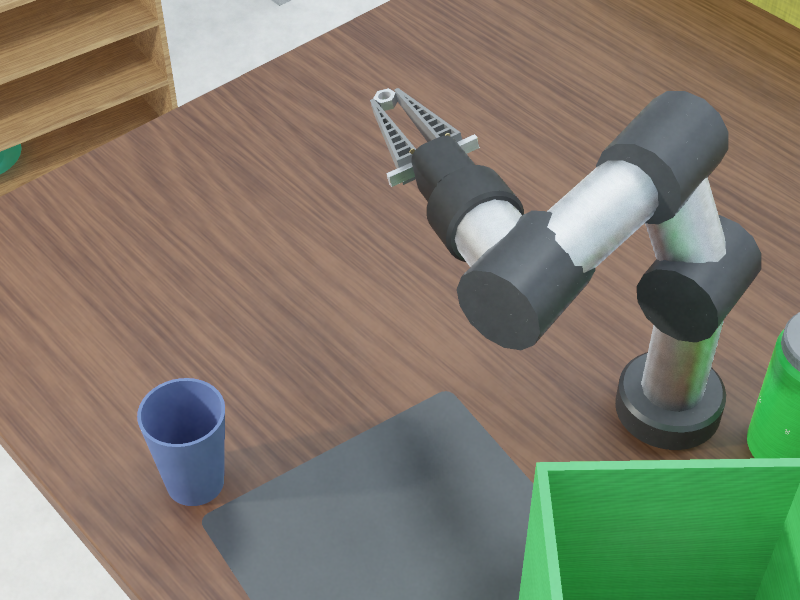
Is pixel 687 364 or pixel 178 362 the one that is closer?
pixel 687 364

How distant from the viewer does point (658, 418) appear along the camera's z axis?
1.19 m

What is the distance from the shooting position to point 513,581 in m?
1.11

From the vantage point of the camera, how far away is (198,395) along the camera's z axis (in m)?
1.14

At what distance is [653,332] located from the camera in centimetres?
115.6

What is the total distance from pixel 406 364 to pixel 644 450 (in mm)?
246

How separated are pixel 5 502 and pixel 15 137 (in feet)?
2.16

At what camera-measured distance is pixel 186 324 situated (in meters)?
1.31

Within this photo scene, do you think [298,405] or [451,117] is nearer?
[298,405]

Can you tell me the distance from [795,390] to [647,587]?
0.705 feet

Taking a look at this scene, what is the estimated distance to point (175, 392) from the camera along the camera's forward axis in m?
1.13

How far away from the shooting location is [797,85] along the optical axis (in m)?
1.58

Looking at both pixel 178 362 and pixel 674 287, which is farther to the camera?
pixel 178 362

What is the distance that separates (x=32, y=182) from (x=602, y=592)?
2.642 ft

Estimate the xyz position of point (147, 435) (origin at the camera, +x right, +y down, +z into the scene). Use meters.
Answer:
(-0.213, 0.114, 1.086)

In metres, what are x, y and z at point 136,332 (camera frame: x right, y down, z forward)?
(-0.267, 0.033, 1.305)

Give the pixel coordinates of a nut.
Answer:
(386, 99)

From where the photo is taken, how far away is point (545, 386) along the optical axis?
125.6 centimetres
